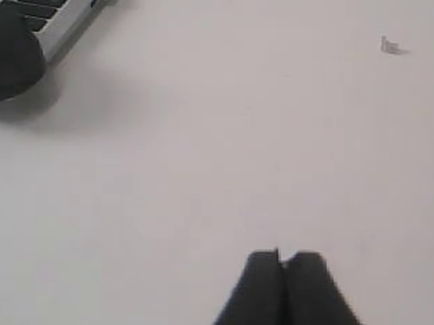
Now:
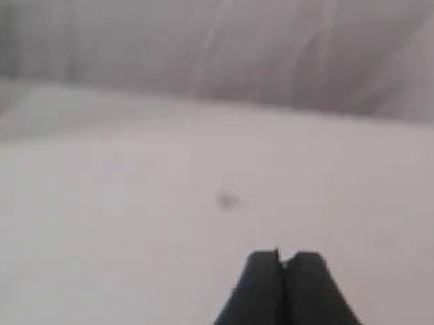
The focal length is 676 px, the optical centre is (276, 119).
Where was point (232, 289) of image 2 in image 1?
[392, 133]
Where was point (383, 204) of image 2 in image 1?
out of view
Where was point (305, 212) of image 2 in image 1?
out of view
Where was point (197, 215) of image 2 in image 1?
[355, 61]
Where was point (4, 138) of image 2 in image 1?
out of view
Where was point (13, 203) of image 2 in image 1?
[178, 35]
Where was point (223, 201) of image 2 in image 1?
[381, 50]
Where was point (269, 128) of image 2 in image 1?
out of view
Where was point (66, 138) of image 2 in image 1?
out of view
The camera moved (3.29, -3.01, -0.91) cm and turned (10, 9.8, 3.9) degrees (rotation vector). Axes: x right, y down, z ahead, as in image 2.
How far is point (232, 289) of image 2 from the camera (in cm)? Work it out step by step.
Same point in image 1: (392, 133)
Lens distortion: small
Without the rotation = (392, 133) rotated by (-10, -9.8, -3.9) degrees = (281, 248)
Parallax in x = 281 - 232 = 49 px
Pixels from centre = 281 - 276 = 5 px
Depth = (focal length * move right - pixels from centre * move ahead) / parallax = (676 * 3.29 - 5 * (-0.91)) / 49 = (2224.04 - (-4.55)) / 49 = 2228.59 / 49 = 45.5 cm
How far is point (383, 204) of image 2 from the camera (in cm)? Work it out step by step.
Same point in image 1: out of view, so can't triangulate
Estimated depth ≈ 59.4 cm
